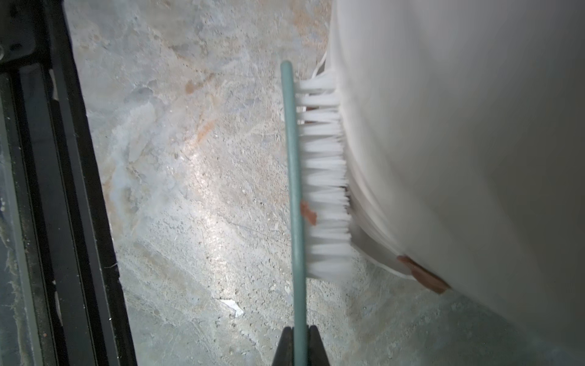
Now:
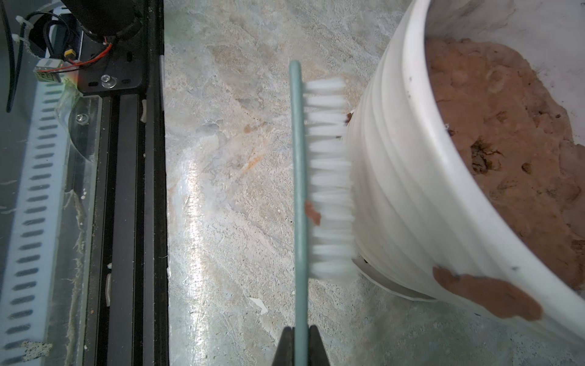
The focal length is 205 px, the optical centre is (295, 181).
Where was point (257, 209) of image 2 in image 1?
[216, 194]
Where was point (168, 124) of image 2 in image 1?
[87, 98]
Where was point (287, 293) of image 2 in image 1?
[264, 290]
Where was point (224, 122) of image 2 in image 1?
[158, 83]
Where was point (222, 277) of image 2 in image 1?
[185, 279]
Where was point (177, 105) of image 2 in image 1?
[93, 71]
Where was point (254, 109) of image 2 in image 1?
[195, 58]
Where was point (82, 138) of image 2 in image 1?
out of view
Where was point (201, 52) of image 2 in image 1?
out of view
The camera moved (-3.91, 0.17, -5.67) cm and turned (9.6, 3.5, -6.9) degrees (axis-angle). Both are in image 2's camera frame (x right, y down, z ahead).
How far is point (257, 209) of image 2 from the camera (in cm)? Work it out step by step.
In image 1: (216, 194)
Lens distortion: small
Without the rotation = (216, 194) rotated by (-9.6, -3.5, 6.9) degrees = (196, 219)
Disparity in x = 196 - 257 = -61 px
Pixels from centre = 196 - 295 = -99 px
Depth = (focal length · move right - pixels from centre · move ahead) / disparity = (205 · (-3.91) - (-99) · (-5.67)) / (-61) = (-801.55 - 561.33) / (-61) = -1362.88 / (-61) = 22.3 cm
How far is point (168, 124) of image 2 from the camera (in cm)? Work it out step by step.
In image 1: (87, 98)
Lens distortion: small
Without the rotation = (87, 98) rotated by (-9.6, -3.5, 6.9) degrees = (84, 107)
Disparity in x = 84 - 168 = -84 px
Pixels from centre = 84 - 295 = -211 px
Depth = (focal length · move right - pixels from centre · move ahead) / disparity = (205 · (-3.91) - (-211) · (-5.67)) / (-84) = (-801.55 - 1196.37) / (-84) = -1997.92 / (-84) = 23.8 cm
